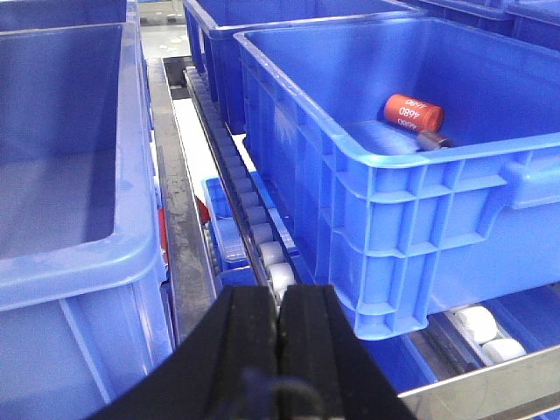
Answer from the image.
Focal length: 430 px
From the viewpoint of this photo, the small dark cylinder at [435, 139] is 62.9 cm away.
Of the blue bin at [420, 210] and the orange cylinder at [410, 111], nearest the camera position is the blue bin.
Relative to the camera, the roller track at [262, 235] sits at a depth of 47.2 cm.
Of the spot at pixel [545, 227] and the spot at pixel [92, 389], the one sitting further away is the spot at pixel [545, 227].
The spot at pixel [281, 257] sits 44.0 cm from the camera.
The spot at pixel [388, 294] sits 33.1 cm from the camera.
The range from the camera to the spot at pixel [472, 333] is 35.1 cm.
